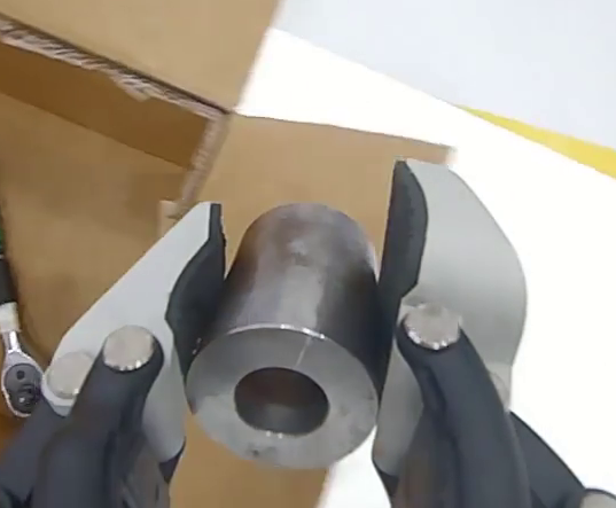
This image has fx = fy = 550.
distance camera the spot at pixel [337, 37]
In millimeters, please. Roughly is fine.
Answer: 1122 mm or so.
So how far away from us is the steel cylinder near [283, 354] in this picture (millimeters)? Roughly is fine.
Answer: Its depth is about 100 mm.
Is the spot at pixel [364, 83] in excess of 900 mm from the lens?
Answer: No.
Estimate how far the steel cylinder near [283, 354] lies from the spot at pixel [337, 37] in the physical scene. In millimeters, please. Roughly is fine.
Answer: My estimate is 1121 mm.
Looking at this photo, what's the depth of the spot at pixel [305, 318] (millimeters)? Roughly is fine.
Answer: The camera is 99 mm from the spot at pixel [305, 318].
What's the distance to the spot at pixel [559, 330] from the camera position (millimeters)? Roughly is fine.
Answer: 461 mm or so.
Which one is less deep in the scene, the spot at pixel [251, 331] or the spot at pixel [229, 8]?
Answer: Going with the spot at pixel [251, 331].
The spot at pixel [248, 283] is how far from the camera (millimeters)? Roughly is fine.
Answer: Its depth is about 110 mm.
